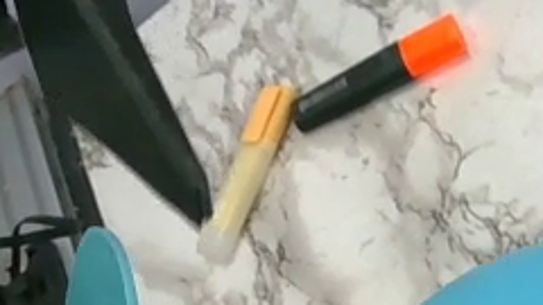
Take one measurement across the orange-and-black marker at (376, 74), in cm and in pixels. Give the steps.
Real size ~ 10.4 cm
Opposite edges: (294, 116), (460, 33)
Size in pixels = sqrt((460 - 294)**2 + (116 - 33)**2) = 186 px
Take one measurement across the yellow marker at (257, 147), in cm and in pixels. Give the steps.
Real size ~ 11.7 cm
Opposite edges: (209, 261), (284, 86)
Size in pixels = sqrt((284 - 209)**2 + (261 - 86)**2) = 190 px
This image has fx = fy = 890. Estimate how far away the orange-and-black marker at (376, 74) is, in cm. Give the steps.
Depth = focal length * real size / size in pixels = 890 * 10.4 / 186 = 49.8 cm
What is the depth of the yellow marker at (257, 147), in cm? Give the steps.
Depth = focal length * real size / size in pixels = 890 * 11.7 / 190 = 54.8 cm
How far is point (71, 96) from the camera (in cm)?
20.9
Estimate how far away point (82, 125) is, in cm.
21.3
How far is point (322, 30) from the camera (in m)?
0.570
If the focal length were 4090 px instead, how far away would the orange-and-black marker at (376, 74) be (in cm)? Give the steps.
Depth = focal length * real size / size in pixels = 4090 * 10.4 / 186 = 228.7 cm
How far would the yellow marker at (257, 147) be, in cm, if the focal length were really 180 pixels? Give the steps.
Depth = focal length * real size / size in pixels = 180 * 11.7 / 190 = 11.1 cm
